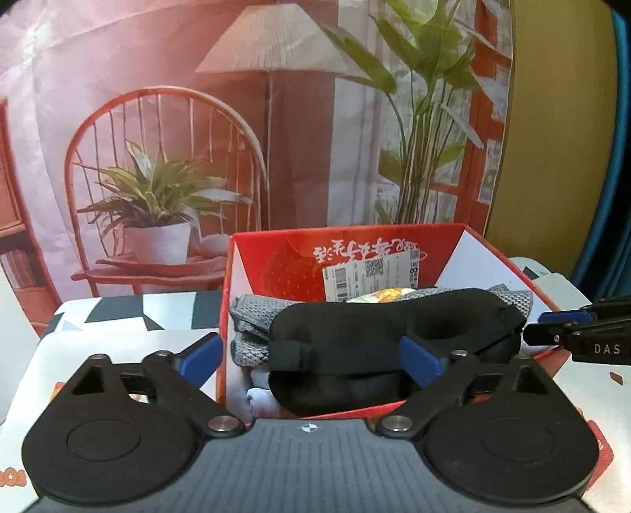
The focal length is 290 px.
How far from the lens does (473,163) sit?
1.713ft

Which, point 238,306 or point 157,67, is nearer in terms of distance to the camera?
point 238,306

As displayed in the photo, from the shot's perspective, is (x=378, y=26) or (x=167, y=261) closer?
(x=378, y=26)

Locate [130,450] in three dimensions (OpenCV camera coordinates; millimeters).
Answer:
(-37, 38, 43)

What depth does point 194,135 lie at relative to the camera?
16.56 inches

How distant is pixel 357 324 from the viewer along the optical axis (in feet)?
0.69

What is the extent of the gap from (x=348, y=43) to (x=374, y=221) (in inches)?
13.52

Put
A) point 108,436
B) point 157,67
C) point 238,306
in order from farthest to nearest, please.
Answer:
point 157,67
point 238,306
point 108,436

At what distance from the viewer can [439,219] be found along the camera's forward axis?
579 mm

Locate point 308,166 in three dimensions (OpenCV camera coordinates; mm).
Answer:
(-4, -172, 491)

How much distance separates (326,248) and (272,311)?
143mm

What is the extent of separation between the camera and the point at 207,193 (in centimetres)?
48.0

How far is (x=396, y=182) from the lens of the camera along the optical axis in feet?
1.74

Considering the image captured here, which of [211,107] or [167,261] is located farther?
[167,261]

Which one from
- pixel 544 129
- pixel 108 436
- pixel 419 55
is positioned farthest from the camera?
pixel 544 129

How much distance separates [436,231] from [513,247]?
0.43 metres

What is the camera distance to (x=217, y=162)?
0.45 meters

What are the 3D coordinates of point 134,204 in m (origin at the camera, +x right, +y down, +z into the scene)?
(-0.322, -0.112, 0.460)

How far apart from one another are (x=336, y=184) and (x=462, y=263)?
26.9 cm

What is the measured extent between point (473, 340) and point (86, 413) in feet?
0.77

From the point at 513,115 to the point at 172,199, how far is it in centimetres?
71.5

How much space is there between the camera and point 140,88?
35.4 cm

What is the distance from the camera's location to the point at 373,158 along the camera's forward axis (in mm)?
500
